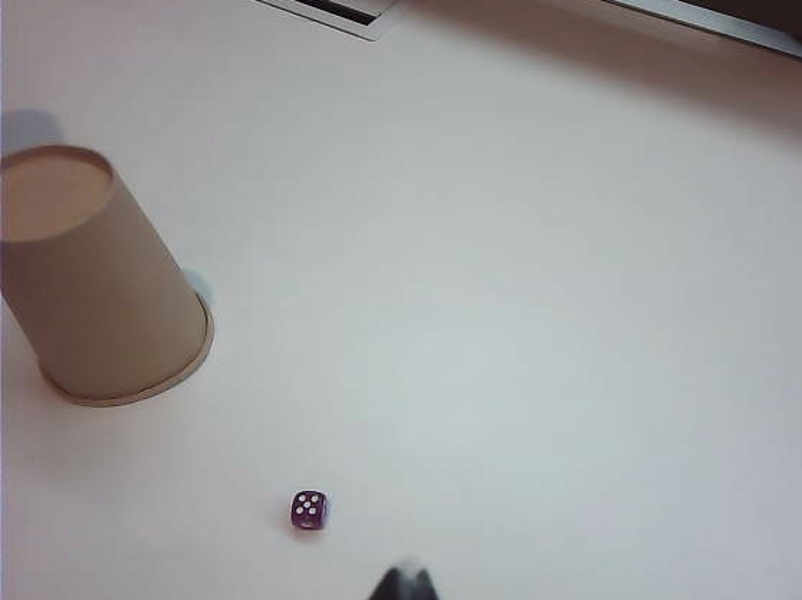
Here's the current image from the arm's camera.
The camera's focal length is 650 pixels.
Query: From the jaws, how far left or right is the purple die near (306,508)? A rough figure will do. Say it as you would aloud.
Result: Left by two inches
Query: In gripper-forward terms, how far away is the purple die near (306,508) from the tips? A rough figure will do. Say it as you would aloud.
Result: Five inches
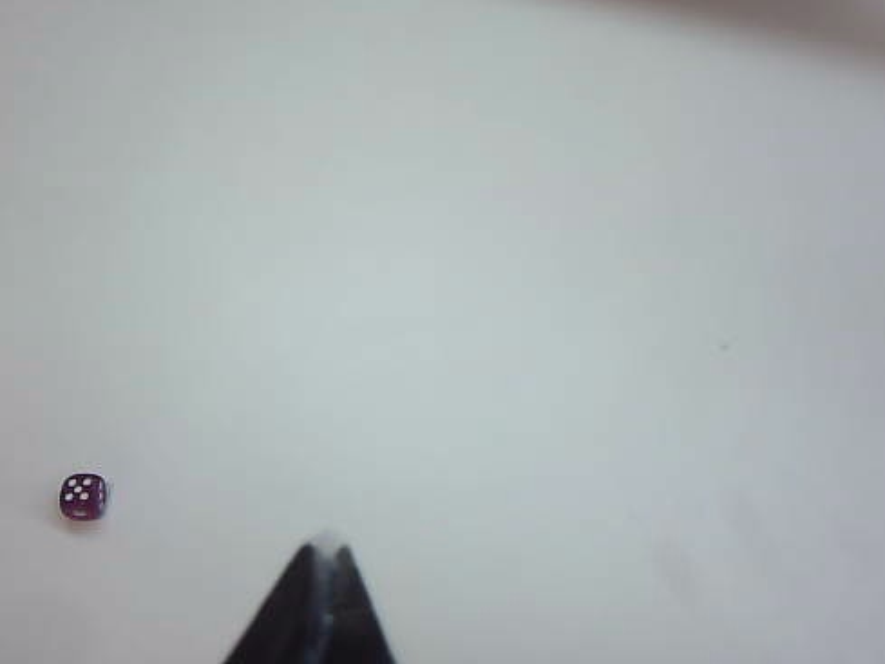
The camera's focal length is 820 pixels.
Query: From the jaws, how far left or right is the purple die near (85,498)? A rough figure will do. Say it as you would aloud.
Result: Left by four inches
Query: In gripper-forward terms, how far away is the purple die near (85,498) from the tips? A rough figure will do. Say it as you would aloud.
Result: Five inches
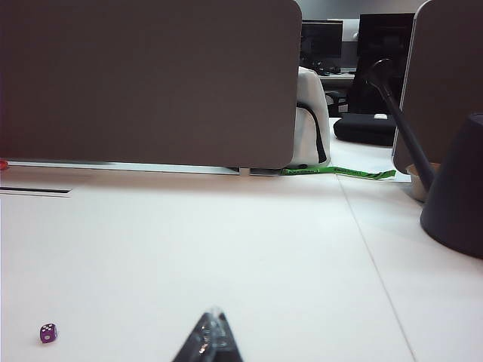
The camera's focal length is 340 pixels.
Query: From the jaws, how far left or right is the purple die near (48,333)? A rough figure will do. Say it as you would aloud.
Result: Left by seven inches
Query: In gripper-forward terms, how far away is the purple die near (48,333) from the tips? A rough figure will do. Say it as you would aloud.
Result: Five inches
